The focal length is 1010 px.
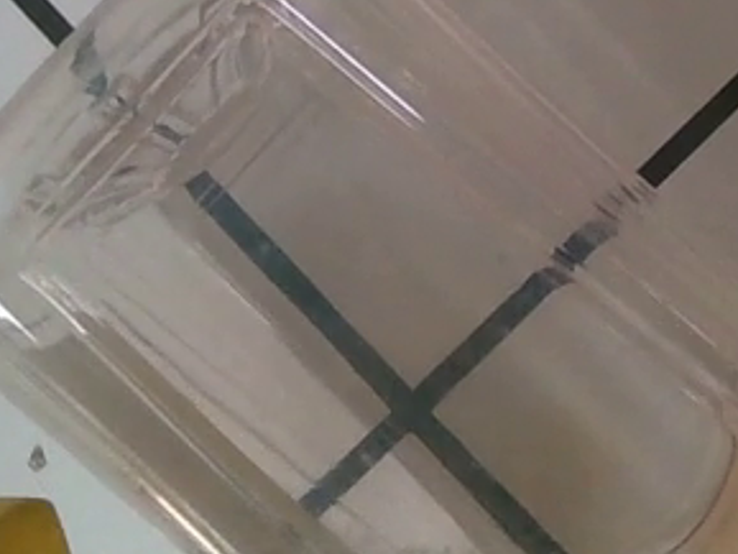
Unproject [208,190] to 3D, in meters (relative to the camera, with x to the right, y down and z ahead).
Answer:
(-0.024, -0.013, 0.156)

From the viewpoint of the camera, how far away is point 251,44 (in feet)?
0.509

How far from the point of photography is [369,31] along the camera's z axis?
153mm

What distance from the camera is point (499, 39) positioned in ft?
0.493

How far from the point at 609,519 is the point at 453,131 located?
0.062 meters

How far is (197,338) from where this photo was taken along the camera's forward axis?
0.156 meters

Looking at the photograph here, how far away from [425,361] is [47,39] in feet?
0.246

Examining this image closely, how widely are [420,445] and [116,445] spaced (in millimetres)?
44

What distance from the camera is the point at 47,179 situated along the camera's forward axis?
15.9 cm

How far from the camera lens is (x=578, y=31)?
5.86 inches

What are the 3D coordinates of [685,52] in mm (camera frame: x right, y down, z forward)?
(48, -34, 147)

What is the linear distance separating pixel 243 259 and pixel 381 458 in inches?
1.41

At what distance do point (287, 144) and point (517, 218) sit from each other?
3.6 cm

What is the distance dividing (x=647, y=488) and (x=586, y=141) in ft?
0.171

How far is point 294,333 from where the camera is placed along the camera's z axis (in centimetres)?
15.4

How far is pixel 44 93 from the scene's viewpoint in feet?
0.522

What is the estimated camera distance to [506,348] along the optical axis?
0.493 ft

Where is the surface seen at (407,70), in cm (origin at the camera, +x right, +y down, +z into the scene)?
(0.6, -3.1, 15.2)
